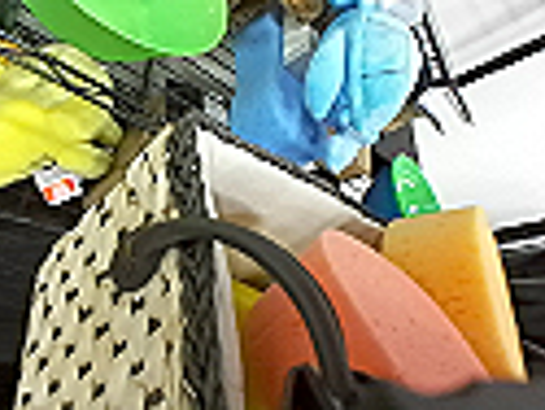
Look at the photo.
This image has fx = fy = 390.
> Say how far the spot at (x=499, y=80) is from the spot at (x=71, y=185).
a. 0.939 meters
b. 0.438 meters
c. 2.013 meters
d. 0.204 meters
a. 0.939 meters
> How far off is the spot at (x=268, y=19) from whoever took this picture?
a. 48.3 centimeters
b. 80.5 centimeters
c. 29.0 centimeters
a. 48.3 centimeters
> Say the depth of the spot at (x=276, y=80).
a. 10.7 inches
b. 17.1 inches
b. 17.1 inches
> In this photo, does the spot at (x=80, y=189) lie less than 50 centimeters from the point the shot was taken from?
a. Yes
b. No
b. No
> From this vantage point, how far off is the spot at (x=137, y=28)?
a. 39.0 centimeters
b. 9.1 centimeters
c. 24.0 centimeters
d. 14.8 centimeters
a. 39.0 centimeters
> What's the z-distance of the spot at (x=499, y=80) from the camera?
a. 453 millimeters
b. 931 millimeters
b. 931 millimeters
